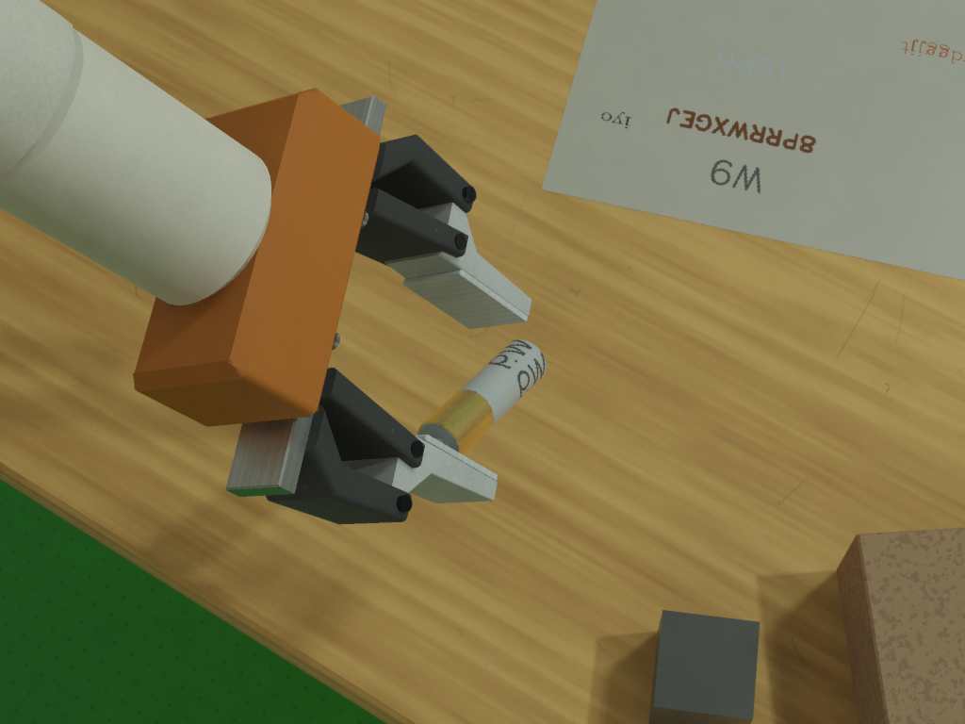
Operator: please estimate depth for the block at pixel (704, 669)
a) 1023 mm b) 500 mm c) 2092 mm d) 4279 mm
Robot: b)
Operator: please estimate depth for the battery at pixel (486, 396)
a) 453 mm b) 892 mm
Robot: a)
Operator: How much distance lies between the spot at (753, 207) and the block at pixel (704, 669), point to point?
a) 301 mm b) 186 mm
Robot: b)
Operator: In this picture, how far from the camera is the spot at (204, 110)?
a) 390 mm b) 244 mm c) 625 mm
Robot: c)
